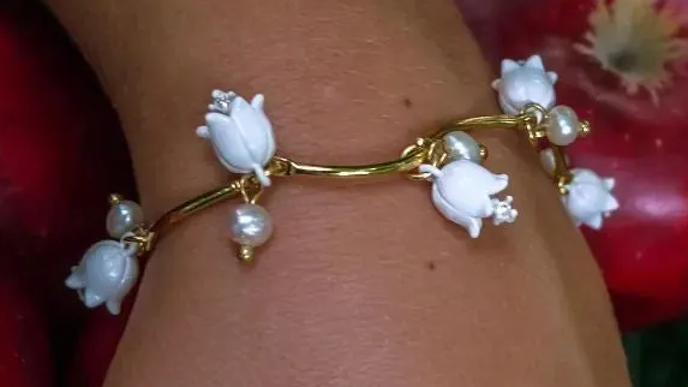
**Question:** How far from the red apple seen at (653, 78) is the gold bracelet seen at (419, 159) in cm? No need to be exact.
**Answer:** 8 centimeters

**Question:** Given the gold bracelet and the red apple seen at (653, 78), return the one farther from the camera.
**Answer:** the red apple

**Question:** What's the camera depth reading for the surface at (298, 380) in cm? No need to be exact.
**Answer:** 29 centimeters

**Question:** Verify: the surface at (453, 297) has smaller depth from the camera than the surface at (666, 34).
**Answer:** yes

